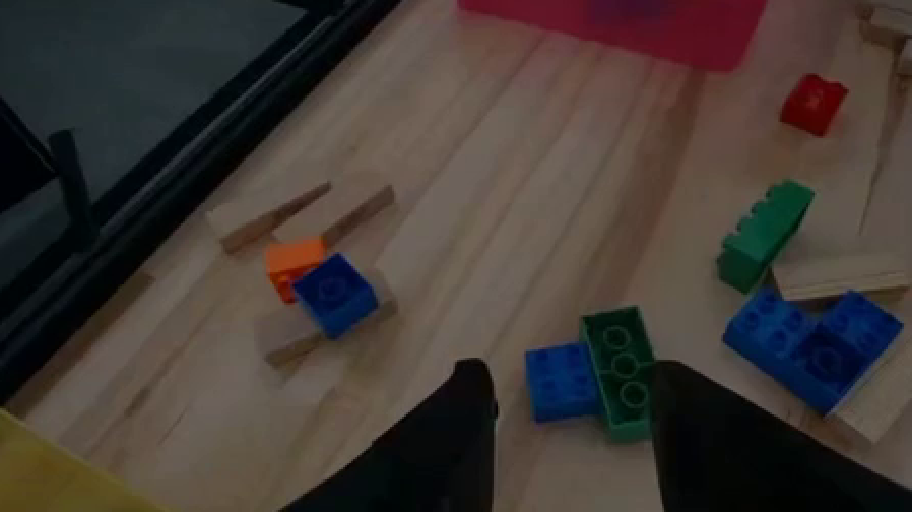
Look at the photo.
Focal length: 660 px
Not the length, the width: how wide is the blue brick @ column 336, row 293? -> 0.032 metres.
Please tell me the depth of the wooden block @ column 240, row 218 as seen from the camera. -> 0.403 metres.
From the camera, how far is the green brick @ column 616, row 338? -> 0.339 metres.
